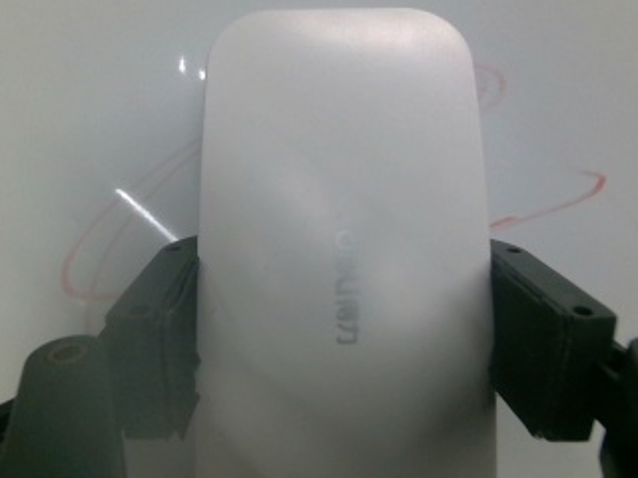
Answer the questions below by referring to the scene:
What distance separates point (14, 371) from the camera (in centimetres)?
11.8

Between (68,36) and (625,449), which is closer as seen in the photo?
(625,449)

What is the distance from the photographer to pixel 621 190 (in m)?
0.151

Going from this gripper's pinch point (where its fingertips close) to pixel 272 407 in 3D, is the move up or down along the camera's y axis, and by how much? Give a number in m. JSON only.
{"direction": "down", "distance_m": 0.026}

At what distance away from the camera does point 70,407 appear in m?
0.052

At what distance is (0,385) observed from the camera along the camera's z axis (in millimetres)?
117

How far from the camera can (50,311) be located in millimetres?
121

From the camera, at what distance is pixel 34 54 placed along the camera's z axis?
129 mm

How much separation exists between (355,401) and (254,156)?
52 millimetres

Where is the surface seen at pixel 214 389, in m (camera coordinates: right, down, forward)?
(-0.020, 0.029, 0.083)

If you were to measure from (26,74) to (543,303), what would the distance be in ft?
0.497

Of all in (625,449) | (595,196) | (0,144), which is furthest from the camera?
(595,196)

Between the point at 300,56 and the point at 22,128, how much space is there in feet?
0.301

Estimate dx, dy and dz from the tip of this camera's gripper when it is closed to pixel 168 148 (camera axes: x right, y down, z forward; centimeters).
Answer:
(-5.0, -3.5, 2.1)

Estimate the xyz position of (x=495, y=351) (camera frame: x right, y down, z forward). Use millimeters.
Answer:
(35, 22, 87)

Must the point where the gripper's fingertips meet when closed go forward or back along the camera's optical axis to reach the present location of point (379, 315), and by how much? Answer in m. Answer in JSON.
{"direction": "back", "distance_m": 0.029}

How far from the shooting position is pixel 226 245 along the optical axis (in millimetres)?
85

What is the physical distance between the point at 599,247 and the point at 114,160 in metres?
0.159

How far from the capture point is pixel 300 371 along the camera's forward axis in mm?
83

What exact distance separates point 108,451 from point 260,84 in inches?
2.82

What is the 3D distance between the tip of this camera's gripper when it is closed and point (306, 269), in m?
0.029

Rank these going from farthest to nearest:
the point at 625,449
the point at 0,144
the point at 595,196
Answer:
the point at 595,196 → the point at 0,144 → the point at 625,449

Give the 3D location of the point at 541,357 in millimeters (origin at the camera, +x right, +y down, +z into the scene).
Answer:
(37, 20, 75)

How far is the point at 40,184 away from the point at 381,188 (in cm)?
10.2

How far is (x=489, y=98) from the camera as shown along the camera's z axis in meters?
0.153

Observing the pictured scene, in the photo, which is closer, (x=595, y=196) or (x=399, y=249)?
(x=399, y=249)

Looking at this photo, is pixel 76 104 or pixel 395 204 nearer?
pixel 395 204
